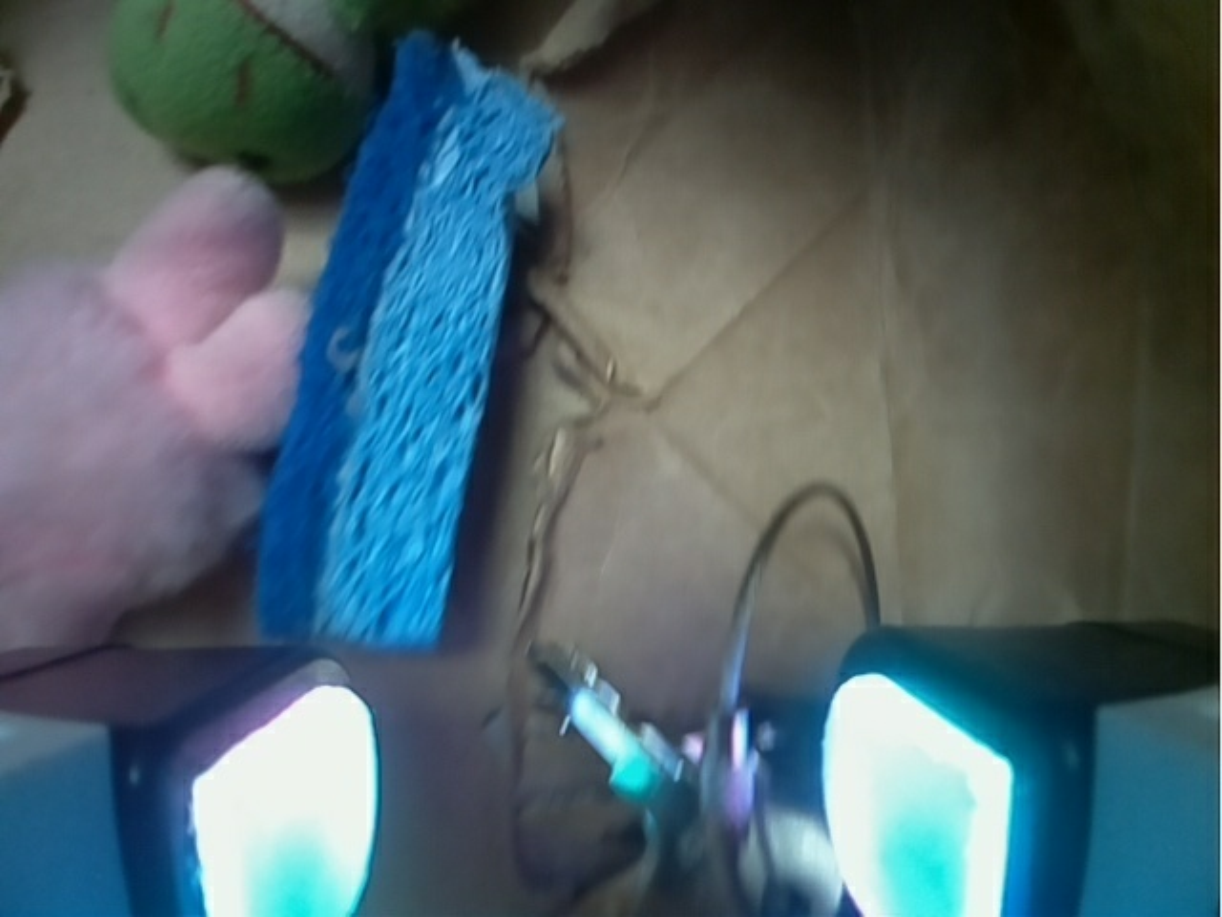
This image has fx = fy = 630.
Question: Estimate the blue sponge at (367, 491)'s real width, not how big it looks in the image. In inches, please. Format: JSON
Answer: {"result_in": 0.8}

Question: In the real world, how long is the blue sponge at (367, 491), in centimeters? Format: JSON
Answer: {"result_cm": 6.9}

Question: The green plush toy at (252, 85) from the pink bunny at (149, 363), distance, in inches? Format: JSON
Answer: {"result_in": 1.5}

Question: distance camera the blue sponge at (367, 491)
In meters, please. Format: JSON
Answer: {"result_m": 0.070}

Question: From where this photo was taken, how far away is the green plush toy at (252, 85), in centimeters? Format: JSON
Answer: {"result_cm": 7.5}

